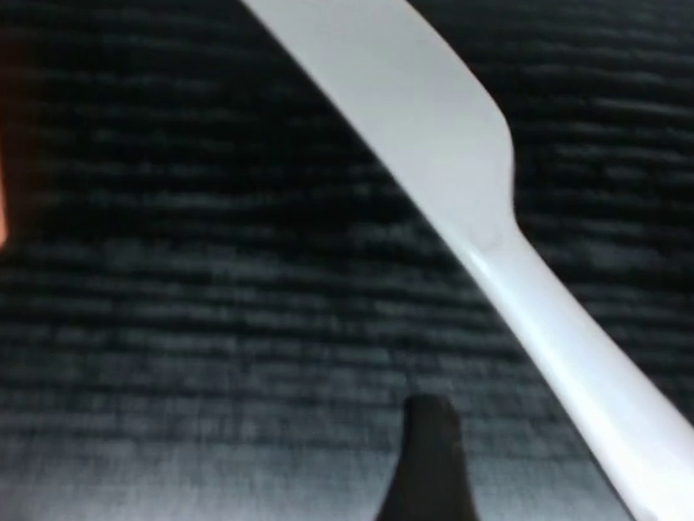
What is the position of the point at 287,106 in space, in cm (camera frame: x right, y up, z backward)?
(-1.2, 3.0, -14.9)

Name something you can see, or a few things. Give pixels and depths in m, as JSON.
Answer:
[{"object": "knife", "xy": [434, 148], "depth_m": 0.157}]

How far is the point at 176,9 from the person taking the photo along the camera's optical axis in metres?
0.143

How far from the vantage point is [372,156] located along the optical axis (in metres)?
0.154

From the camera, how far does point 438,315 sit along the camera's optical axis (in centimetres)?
16.2

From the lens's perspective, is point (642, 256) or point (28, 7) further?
point (642, 256)

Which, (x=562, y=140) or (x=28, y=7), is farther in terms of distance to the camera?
(x=562, y=140)

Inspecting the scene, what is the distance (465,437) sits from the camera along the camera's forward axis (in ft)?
0.317

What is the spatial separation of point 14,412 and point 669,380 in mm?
138

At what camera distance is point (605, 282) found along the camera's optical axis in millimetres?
169

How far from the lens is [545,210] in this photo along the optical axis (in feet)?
0.536

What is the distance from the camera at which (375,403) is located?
0.162m

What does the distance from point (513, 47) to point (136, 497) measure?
11.8 centimetres

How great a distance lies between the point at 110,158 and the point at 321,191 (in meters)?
0.041

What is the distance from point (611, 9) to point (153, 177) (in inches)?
3.89

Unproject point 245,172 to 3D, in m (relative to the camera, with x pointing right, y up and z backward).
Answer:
(-0.020, 0.017, -0.150)

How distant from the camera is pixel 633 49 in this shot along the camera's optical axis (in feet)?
0.532
